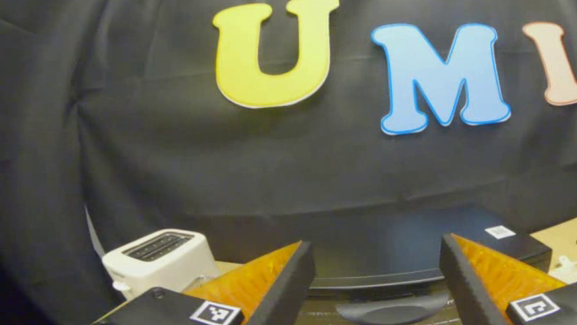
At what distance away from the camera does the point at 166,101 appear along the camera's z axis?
0.72m

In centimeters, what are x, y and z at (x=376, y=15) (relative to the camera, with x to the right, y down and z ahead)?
(21.9, -44.8, 62.0)

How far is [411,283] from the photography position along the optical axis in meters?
0.25

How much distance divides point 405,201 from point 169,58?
0.78 metres

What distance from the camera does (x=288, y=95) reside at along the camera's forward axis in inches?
26.01

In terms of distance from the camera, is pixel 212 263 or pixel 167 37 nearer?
pixel 212 263

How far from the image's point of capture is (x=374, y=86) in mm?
628

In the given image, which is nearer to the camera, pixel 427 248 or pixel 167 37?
pixel 427 248

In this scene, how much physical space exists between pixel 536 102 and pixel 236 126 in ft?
2.70

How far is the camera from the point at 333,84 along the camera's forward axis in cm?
64.7

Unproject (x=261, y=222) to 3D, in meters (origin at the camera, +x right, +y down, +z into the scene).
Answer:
(-0.077, 0.178, 0.713)

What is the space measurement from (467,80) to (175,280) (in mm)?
838

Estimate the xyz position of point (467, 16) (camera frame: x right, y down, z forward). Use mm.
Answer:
(491, -465, 561)

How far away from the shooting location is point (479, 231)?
321 mm

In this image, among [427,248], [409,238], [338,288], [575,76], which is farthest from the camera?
[575,76]

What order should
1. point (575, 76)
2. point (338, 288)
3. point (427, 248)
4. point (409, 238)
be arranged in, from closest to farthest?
point (338, 288)
point (427, 248)
point (409, 238)
point (575, 76)

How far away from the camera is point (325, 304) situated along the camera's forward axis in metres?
0.28

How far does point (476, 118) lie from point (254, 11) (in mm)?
702

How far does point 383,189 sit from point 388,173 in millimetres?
45

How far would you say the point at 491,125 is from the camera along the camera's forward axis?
56.2cm

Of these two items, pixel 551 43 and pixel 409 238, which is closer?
pixel 409 238

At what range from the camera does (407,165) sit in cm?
62.2

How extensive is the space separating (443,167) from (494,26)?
50.7 cm
